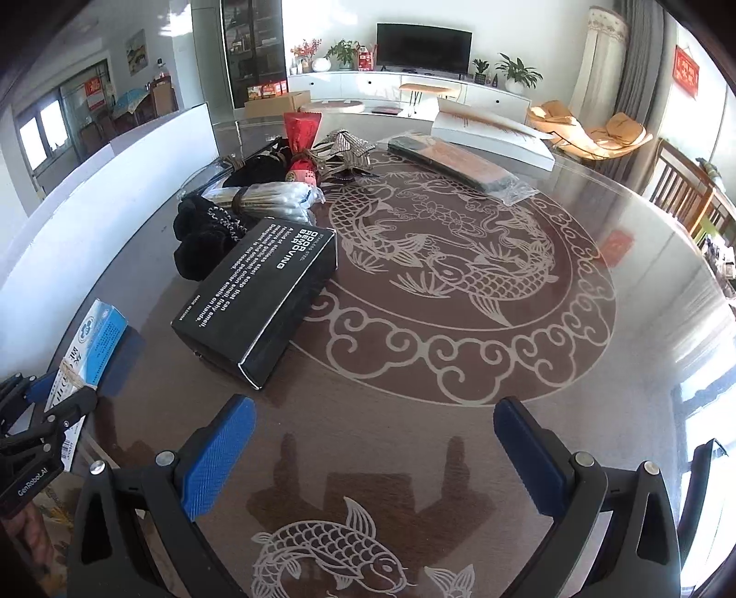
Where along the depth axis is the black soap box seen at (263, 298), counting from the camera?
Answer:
about 143 millimetres
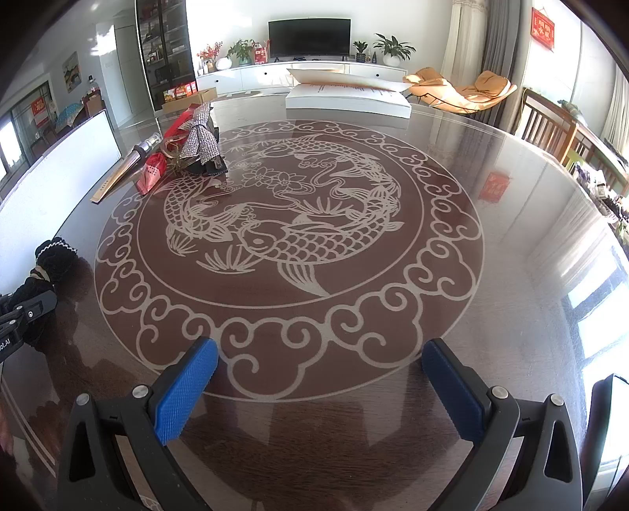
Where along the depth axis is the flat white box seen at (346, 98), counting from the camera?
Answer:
about 316 millimetres
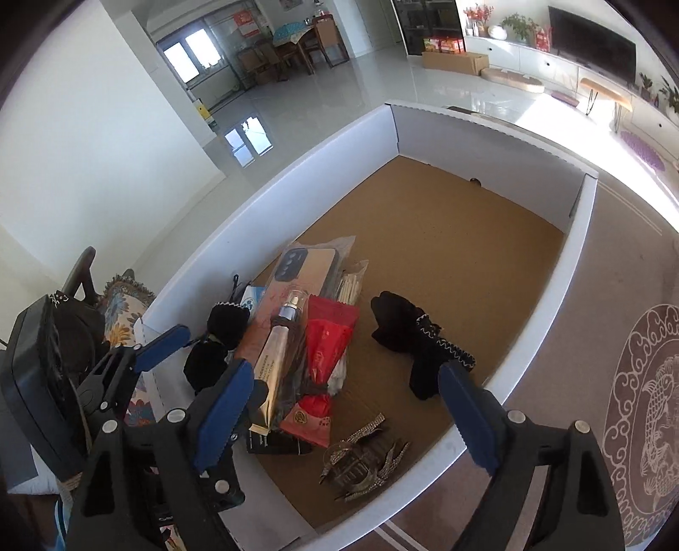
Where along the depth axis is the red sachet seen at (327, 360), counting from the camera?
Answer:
about 191 millimetres
